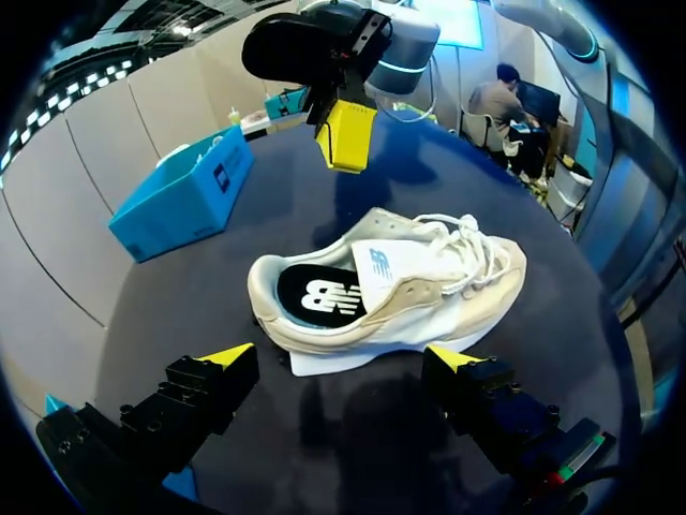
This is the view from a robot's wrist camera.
**How far is the shoe at (396, 285) from where the picture was taken? Report lengths in mm. Number only.**
130

**camera to point (480, 342) distance pls
Report lengths in mm. Number only.**
198

**Range to point (458, 103)? Report lengths in mm. Number only.**
1461

**Find the distance between point (272, 326) and the camera. Report lengths in mm. Number only.**
157

**is point (360, 98) more distant from the lens than point (396, 182)
Yes or no?**
no

**camera to point (192, 158) distance pls
Report lengths in mm. Number only.**
564

